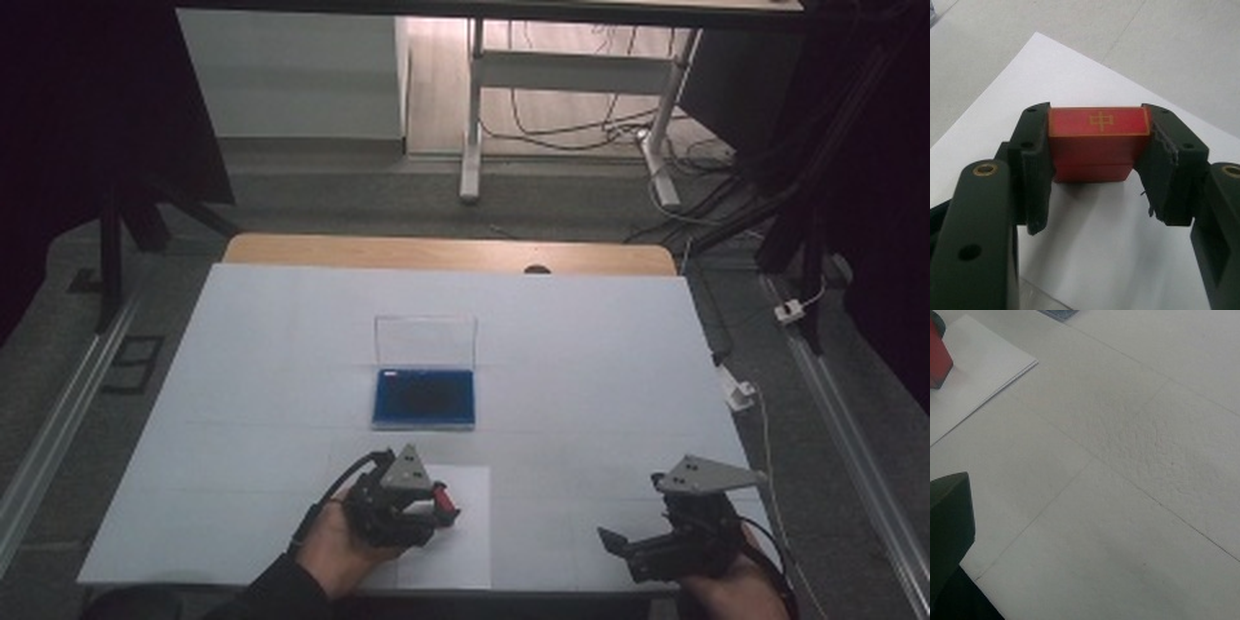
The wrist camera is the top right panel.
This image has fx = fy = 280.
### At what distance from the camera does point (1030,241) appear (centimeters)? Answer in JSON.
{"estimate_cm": 11.2}

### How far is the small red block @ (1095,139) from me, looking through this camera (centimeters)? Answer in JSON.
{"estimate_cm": 8.1}

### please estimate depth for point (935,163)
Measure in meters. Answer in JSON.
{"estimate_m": 0.120}

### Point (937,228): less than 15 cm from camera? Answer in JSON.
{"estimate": true}

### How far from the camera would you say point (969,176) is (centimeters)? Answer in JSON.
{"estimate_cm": 7.0}

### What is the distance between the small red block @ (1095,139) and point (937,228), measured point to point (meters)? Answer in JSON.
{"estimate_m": 0.048}

